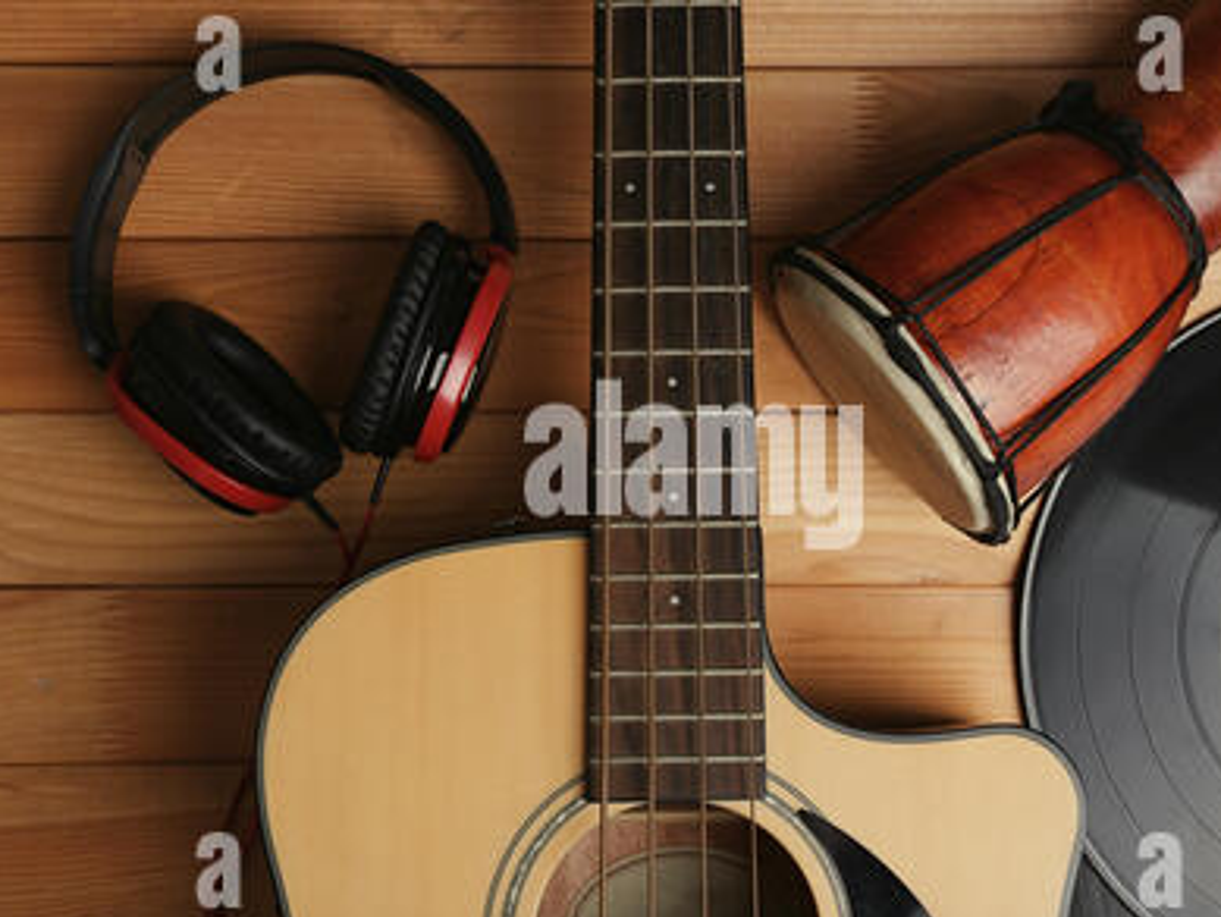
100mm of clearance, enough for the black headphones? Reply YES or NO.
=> NO.
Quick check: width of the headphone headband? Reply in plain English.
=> The estimated width of the headphone headband is 147mm.
